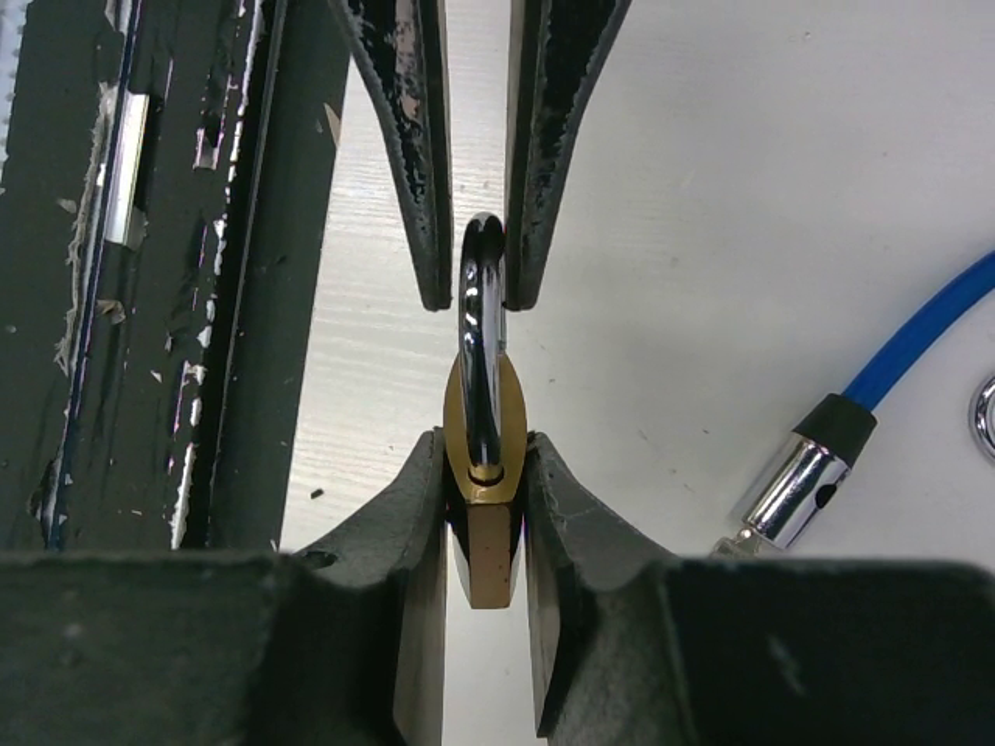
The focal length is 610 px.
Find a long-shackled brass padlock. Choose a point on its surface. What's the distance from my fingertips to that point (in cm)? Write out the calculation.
Where the fingertips would meet: at (489, 443), depth ~ 14.9 cm
Long-shackled brass padlock: at (485, 428), depth ~ 10.9 cm
Forward = object depth - fingertip depth = 10.9 - 14.9 = -4.0 cm
Right of the fingertips ~ 0.0 cm
Down from the fingertips ~ -0.7 cm
Distance = sqrt(forward**2 + right**2 + down**2) = sqrt((-4.0)**2 + 0.0**2 + (-0.7)**2) = 4.1 cm
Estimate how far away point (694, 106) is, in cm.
24.8
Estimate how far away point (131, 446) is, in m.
0.272
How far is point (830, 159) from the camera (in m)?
0.241
